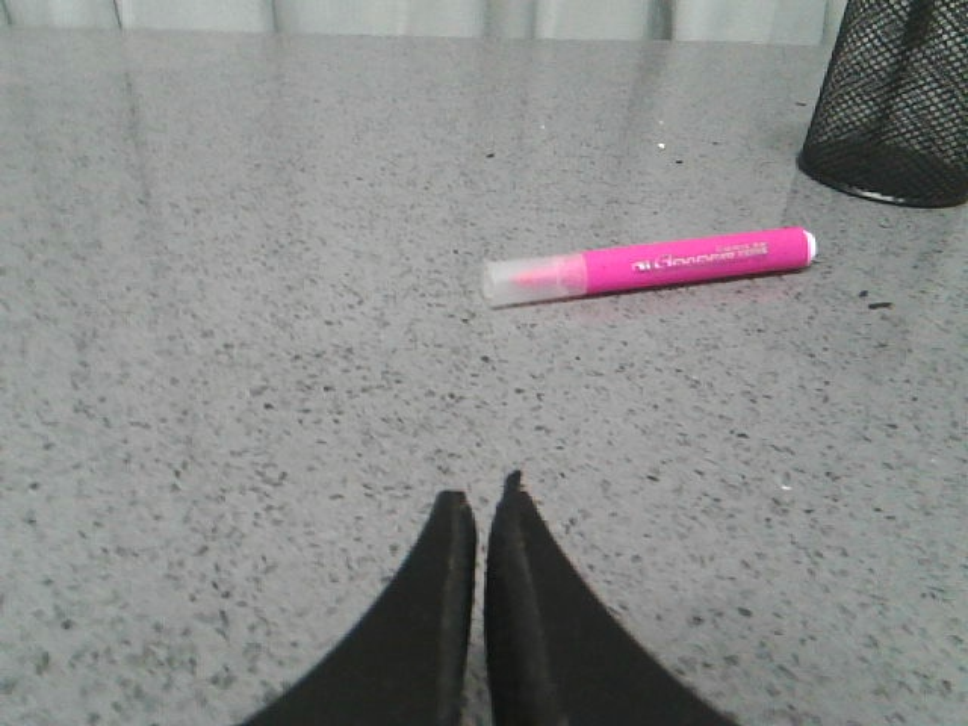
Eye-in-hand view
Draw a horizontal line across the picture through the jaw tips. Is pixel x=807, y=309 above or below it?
In the picture, pixel x=807, y=309 is above the jaw tips.
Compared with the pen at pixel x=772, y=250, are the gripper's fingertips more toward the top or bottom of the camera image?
The gripper's fingertips are closer to the bottom edge than the pen at pixel x=772, y=250.
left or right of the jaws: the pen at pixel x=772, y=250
Right, I think.
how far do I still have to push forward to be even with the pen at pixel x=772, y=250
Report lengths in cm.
17.3 cm along the approach axis.
